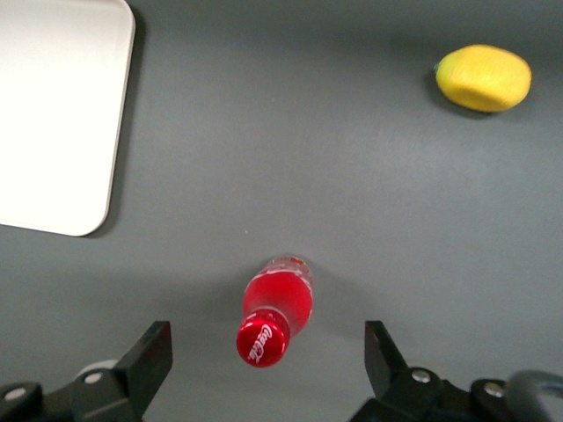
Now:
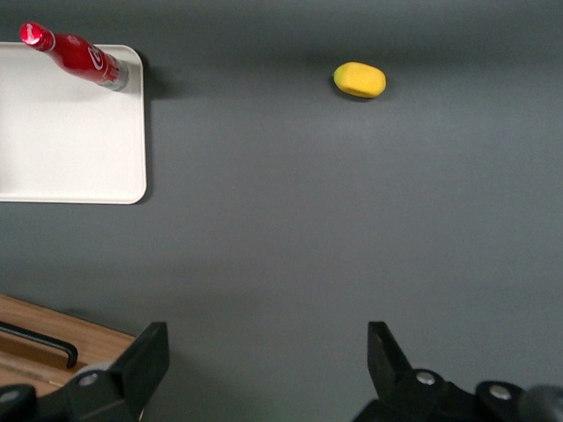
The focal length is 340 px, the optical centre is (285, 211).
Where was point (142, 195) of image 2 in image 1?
[97, 226]
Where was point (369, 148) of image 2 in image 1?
[481, 195]
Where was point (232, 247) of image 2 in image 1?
[229, 331]
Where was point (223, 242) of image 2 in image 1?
[215, 320]
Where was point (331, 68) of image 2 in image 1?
[431, 59]
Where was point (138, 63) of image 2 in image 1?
[128, 26]
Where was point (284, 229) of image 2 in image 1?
[321, 312]
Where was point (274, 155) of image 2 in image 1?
[321, 187]
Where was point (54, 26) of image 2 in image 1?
out of view
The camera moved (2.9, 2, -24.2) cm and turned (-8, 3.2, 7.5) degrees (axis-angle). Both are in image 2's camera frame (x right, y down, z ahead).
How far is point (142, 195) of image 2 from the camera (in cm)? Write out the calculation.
In image 1: (97, 226)
Lens distortion: small
Without the rotation = (97, 226) rotated by (8, -3.2, -7.5) degrees = (72, 205)
Disparity in x = 72 − 142 = -70 px
Pixels from centre = 72 − 285 = -213 px
Depth = (focal length × move right − pixels from centre × move ahead) / disparity = (340 × 2.9 − (-213) × (-24.2)) / (-70) = (986 − 5154.6) / (-70) = -4168.6 / (-70) = 59.6 cm
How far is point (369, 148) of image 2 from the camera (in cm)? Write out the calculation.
In image 1: (481, 195)
Lens distortion: small
Without the rotation = (481, 195) rotated by (8, -3.2, -7.5) degrees = (454, 124)
Disparity in x = 454 − 369 = 85 px
Pixels from centre = 454 − 285 = 169 px
Depth = (focal length × move right − pixels from centre × move ahead) / disparity = (340 × 2.9 − 169 × (-24.2)) / 85 = (986 − (-4089.8)) / 85 = 5075.8 / 85 = 59.7 cm
